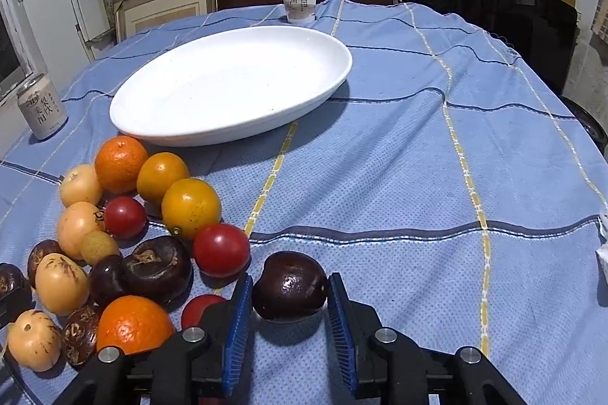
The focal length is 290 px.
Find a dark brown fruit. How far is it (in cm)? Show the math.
Pixel: (290, 289)
Edge pixels: (285, 322), (295, 251)
Size in the image = sqrt((295 - 285)^2 + (322 - 251)^2) = 72 px
Physical size ≈ 3.1 cm
Depth = focal length * physical size / size in the image = 290 * 3.1 / 72 = 12.5 cm
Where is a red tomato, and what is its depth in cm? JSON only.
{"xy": [220, 245], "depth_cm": 14.3}
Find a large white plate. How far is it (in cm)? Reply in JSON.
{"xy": [236, 84], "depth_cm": 29.0}
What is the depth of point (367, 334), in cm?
7.7
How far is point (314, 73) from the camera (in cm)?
27.8
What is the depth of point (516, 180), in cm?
17.7
